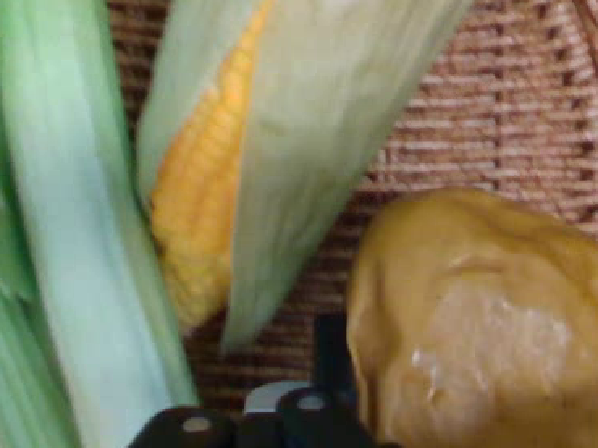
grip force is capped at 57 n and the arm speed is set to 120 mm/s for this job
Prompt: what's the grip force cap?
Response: 57 n

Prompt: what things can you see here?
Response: green stalks, corn in its husk, a lumpy yellow-brown potato-like item, a woven surface, gripper parts

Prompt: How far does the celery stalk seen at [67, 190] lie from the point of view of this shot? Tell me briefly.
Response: The celery stalk seen at [67, 190] has a depth from the camera of 8 in.

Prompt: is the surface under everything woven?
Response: yes, it's woven

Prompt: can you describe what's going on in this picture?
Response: a few vegetables, or replicas of them, are lying on a brown woven surface, with green stalks on the left, a partly husked ear of corn in the middle and a lumpy yellow-brown item on the right. dark gripper parts poke in at the bottom, and the image is a bit blurry.

